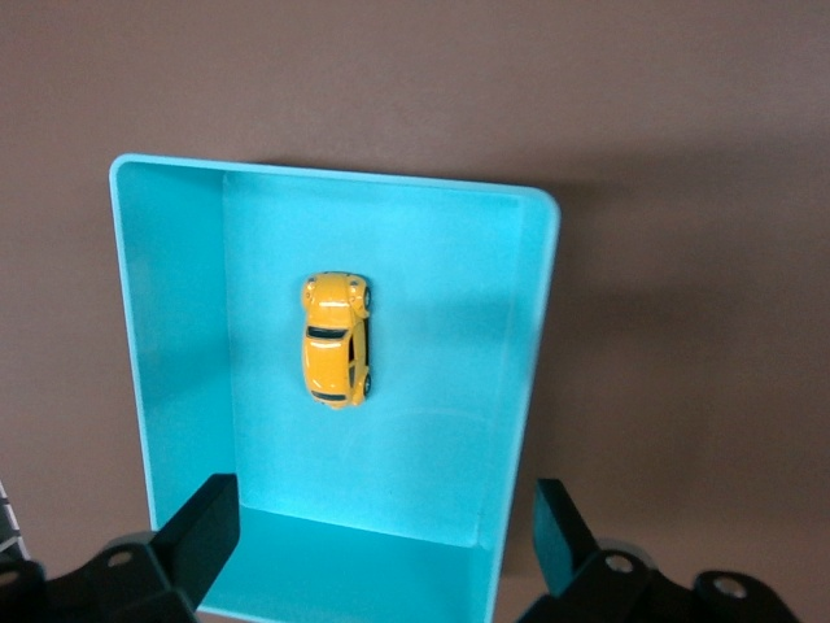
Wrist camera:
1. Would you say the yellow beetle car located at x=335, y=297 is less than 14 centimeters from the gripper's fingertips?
No.
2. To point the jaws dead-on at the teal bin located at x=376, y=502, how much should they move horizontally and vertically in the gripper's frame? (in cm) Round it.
Aligning the claw with the teal bin located at x=376, y=502 in the gripper's frame takes 3 centimeters left and 13 centimeters down.
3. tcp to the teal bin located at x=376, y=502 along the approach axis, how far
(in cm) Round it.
27 centimeters.
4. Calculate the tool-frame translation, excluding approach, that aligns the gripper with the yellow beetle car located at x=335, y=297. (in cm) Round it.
Move the gripper 5 centimeters left and 6 centimeters up.
